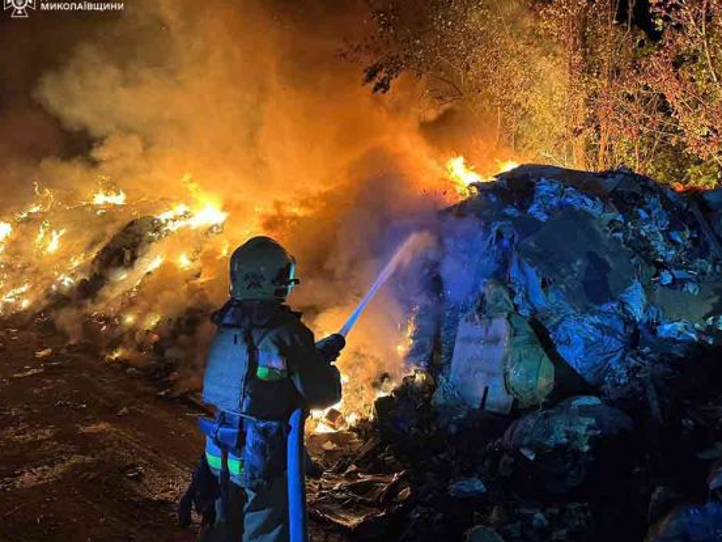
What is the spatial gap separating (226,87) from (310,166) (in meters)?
2.77

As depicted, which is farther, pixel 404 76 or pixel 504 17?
pixel 404 76

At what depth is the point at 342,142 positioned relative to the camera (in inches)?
537

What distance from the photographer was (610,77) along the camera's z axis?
10035mm

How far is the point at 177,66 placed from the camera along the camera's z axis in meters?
13.3

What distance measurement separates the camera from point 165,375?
780 cm

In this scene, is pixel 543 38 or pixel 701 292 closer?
pixel 701 292

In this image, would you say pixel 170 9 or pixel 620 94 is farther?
pixel 170 9

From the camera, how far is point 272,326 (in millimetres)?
2745

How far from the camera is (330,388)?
283 cm

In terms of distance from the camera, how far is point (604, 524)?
3.96m

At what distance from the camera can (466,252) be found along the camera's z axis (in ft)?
21.2

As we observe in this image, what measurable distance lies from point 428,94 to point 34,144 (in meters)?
10.7

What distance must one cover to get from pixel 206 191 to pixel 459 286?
7.77 metres

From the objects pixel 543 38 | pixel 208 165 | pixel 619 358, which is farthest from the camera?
pixel 208 165

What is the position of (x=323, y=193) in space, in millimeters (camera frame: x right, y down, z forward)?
(-816, -1711, 12216)

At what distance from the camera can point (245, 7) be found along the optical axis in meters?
13.6

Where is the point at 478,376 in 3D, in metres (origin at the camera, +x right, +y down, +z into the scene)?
(1.16, 1.04, 5.50)

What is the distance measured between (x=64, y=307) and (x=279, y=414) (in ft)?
28.0

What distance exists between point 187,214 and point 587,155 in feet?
26.3

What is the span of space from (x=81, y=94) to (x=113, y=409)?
394 inches

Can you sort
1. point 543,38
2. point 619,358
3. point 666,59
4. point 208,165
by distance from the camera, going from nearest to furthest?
point 619,358 → point 666,59 → point 543,38 → point 208,165

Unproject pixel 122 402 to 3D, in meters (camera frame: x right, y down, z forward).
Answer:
(-2.90, 1.60, 6.86)
